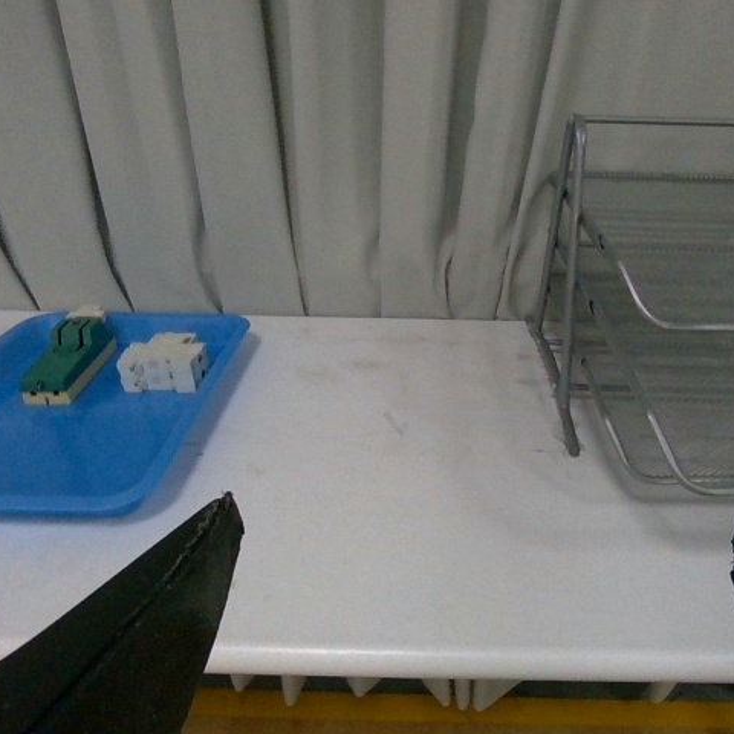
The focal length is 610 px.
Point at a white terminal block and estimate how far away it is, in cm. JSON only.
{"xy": [164, 366], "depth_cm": 58.8}
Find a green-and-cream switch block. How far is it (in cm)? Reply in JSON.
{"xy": [63, 360], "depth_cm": 60.2}
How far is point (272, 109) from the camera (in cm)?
60.8
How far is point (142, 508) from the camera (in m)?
0.467
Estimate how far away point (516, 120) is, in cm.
60.4
